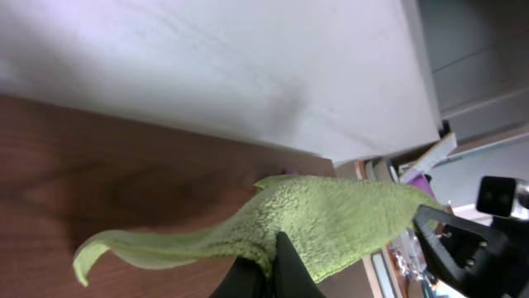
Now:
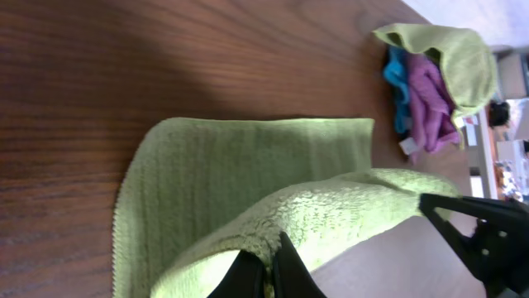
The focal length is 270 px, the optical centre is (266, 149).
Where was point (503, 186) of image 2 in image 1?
[399, 269]
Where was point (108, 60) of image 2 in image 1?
[36, 286]
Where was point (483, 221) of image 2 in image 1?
out of view
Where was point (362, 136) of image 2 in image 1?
hidden
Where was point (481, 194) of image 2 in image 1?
[384, 279]
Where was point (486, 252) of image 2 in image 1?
out of view
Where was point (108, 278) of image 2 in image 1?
out of view
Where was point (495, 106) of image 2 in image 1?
hidden
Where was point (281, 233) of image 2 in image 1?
on the gripper
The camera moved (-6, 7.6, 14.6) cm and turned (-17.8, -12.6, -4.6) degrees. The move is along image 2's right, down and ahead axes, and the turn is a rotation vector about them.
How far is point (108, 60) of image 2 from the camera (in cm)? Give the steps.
In image 1: (36, 286)
Lens distortion: small
With the camera's turn undone = (36, 286) rotated by (17.8, 12.6, 4.6) degrees = (132, 169)
Shift in y = 169 - 60 = 109 px
Pixels from centre = 169 - 149 = 20 px
Depth = (focal length * move down - pixels from centre * move ahead) / shift = (270 * 7.6 - 20 * 14.6) / 109 = (2052 - 292) / 109 = 1760 / 109 = 16.1 cm
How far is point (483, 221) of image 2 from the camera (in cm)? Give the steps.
In image 1: out of view, so can't triangulate
Depth: about 23.3 cm
